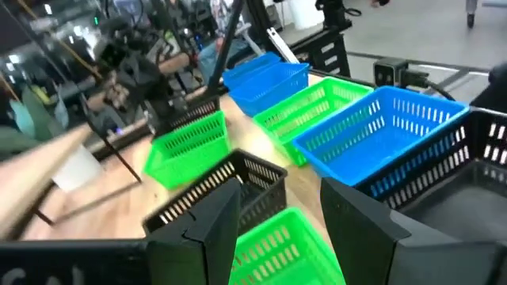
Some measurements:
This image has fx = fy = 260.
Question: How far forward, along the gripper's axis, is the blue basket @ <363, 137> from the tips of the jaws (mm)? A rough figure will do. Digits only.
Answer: 239

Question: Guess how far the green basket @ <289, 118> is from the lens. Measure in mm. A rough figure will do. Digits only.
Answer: 438

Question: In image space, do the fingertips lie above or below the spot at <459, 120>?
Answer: below

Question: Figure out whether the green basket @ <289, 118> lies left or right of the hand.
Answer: right

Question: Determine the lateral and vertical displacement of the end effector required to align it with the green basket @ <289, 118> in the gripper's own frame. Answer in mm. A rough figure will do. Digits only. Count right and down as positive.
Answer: [46, 51]

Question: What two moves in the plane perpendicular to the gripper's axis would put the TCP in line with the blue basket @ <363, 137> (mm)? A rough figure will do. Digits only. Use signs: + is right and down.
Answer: [137, 55]

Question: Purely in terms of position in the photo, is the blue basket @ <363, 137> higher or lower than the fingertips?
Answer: higher

